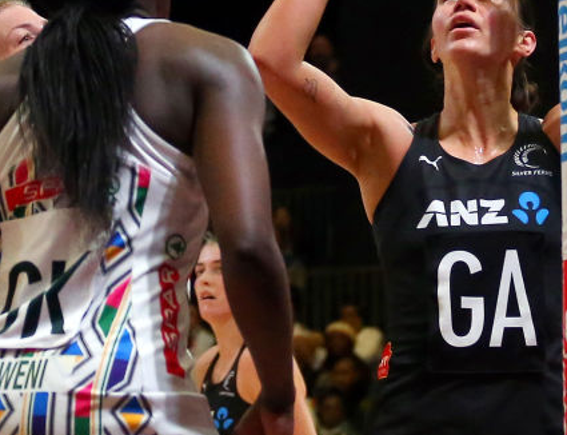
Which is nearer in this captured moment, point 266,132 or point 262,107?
point 262,107

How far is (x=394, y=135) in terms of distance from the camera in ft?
14.1

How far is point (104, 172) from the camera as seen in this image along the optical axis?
2.74 metres

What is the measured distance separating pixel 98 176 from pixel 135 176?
66mm

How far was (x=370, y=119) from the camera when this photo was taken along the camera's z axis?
4.29 metres

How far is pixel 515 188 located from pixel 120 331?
5.38 feet

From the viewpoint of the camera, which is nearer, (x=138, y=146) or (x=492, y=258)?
(x=138, y=146)

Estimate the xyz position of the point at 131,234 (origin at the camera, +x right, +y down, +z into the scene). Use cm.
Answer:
(-22, 2, 276)

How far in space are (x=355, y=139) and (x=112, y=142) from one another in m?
1.58

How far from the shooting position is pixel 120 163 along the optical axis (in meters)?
2.77

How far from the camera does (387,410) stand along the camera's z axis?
4.12 m

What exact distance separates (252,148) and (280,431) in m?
0.40

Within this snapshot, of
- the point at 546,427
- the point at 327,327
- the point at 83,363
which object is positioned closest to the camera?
the point at 83,363

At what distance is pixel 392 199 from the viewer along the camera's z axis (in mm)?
4251

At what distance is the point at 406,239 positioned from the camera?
4186mm

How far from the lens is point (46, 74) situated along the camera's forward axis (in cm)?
282

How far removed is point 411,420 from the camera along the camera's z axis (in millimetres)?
4070

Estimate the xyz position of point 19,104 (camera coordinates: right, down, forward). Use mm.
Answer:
(-393, -168, 2855)

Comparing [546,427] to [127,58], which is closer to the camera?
[127,58]

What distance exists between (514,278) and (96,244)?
1526 mm

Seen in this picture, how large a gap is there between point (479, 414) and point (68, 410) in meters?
1.55

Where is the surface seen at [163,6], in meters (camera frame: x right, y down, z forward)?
(-0.18, -0.32, 2.96)

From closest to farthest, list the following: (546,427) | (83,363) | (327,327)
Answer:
(83,363), (546,427), (327,327)
